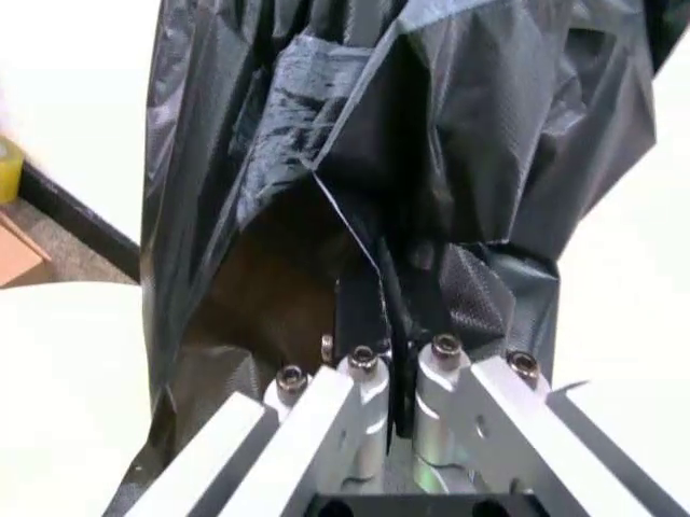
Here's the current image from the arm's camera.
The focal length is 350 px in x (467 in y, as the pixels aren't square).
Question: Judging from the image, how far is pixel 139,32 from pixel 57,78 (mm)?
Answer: About 156mm.

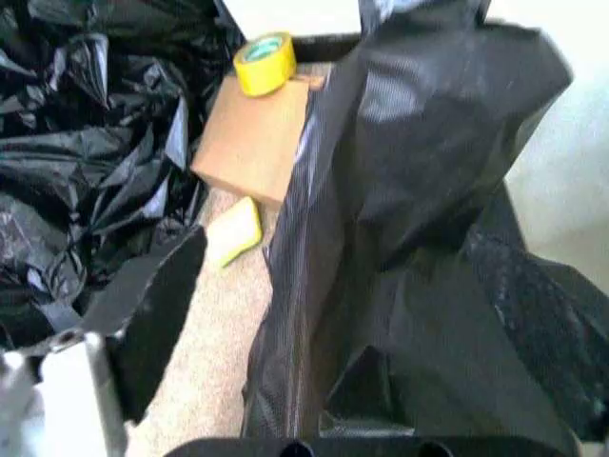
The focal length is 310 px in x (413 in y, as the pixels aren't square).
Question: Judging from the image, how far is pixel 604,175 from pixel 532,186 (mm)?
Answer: About 52mm.

